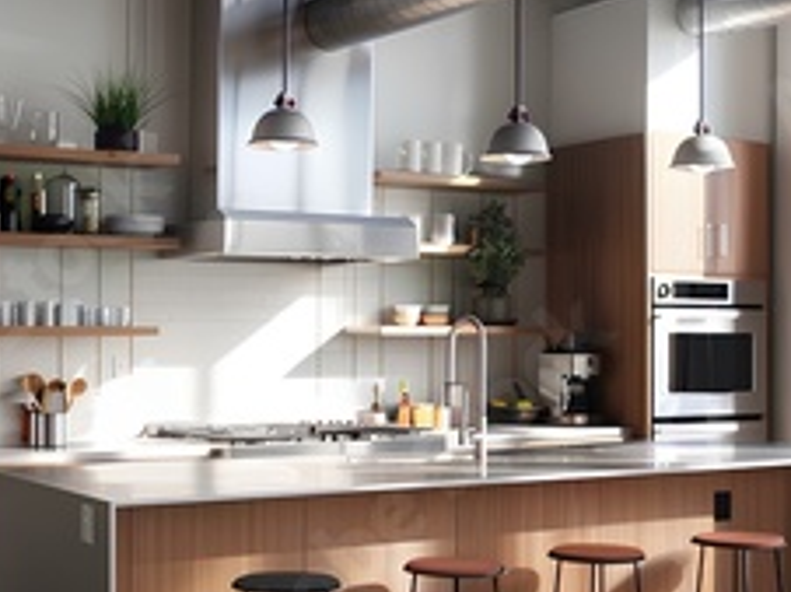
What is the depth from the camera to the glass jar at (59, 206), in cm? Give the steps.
Edge pixels: (61, 172), (60, 232)
Physical size parallel to the image plane ≈ 27.3 cm
Apparent size = √((61 − 60)² + (232 − 172)²) = 60 px
Focal length ≈ 1540 px
Distance from the camera = focal length × physical size ÷ apparent size = 1540 × 27.3 ÷ 60 = 700.7 cm
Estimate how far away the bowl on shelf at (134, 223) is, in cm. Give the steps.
Edge pixels: (103, 222), (165, 225)
Physical size parallel to the image plane ≈ 29.0 cm
Apparent size = √((165 − 103)² + (225 − 222)²) = 62 px
Distance from the camera = focal length × physical size ÷ apparent size = 1540 × 29.0 ÷ 62 = 720.3 cm
